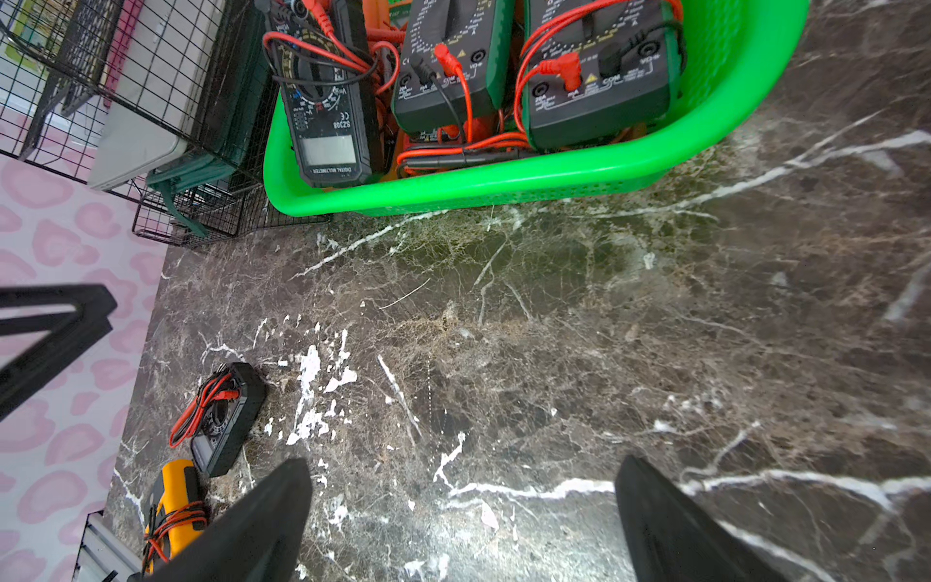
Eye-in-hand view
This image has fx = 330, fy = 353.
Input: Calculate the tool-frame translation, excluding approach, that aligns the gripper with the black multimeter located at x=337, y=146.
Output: Left 9.4 centimeters / up 7.0 centimeters
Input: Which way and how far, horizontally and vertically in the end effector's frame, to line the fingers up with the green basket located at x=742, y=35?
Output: Right 12.5 centimeters / up 11.9 centimeters
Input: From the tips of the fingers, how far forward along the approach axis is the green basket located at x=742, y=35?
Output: 11.8 centimeters
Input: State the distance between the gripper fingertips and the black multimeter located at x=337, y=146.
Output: 22.8 centimeters
